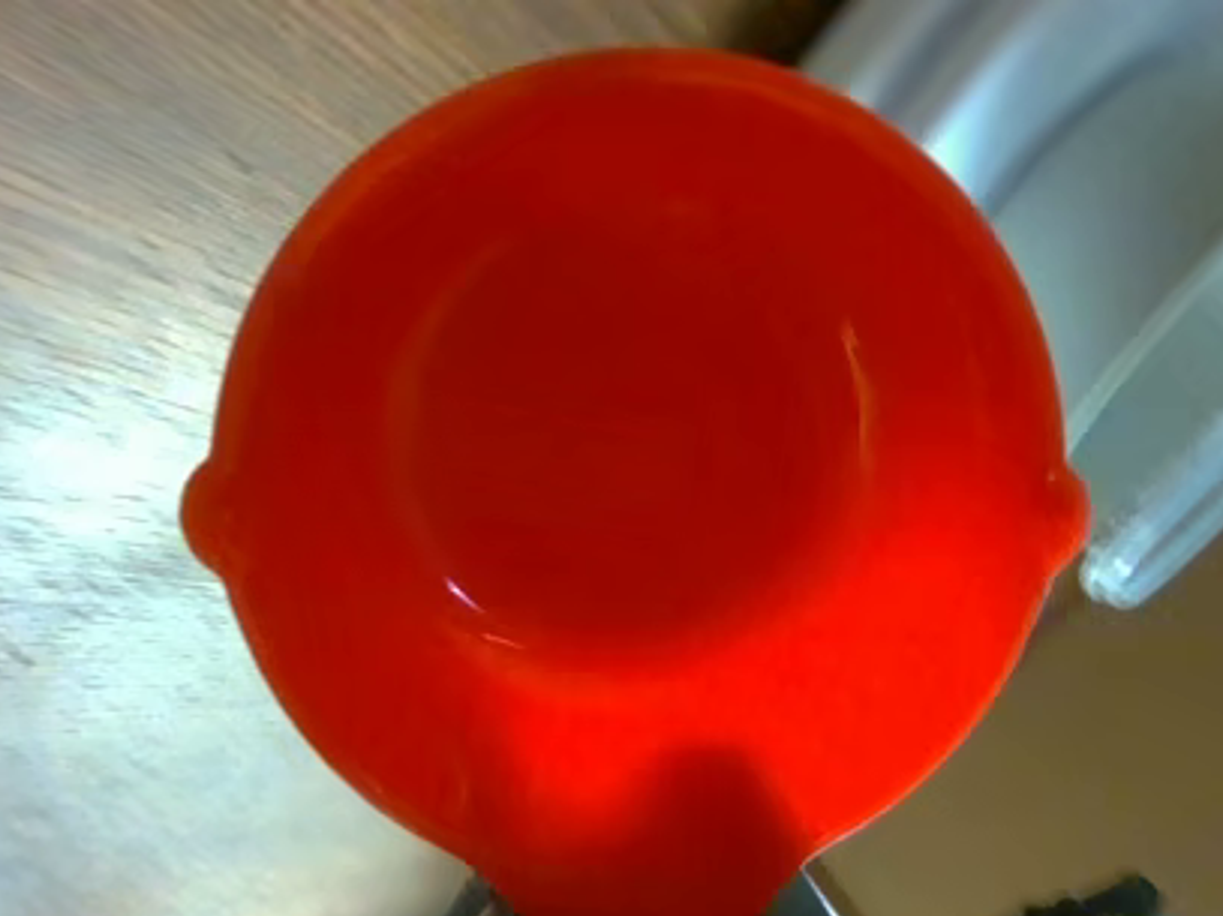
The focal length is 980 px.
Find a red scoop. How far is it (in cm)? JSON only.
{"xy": [494, 551], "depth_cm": 9.7}
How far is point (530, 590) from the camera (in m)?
0.098
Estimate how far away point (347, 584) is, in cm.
8.8
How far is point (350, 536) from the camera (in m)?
0.089
